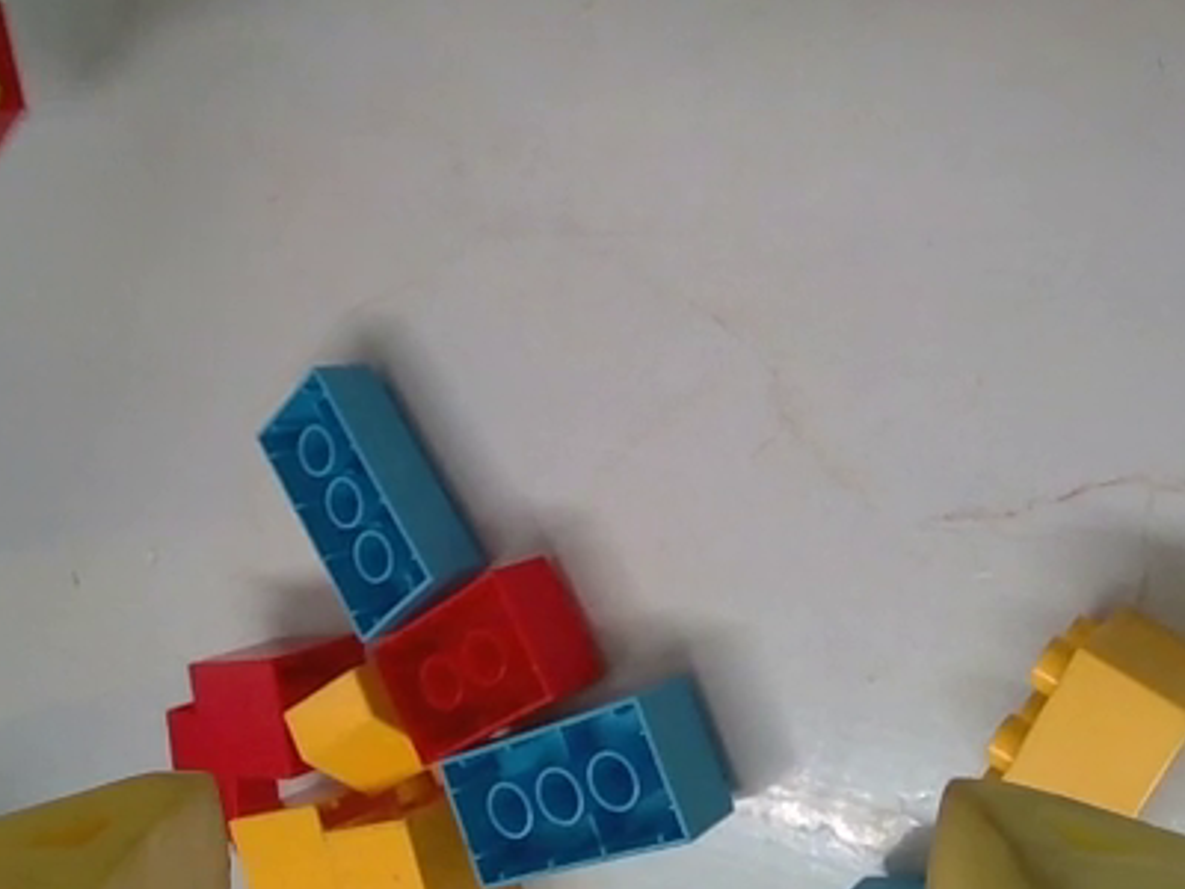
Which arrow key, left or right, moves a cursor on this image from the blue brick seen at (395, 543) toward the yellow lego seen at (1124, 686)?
right
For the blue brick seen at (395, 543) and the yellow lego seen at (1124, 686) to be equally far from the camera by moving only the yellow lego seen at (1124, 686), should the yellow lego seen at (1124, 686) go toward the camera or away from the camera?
away from the camera
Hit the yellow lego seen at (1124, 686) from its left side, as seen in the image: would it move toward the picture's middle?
no
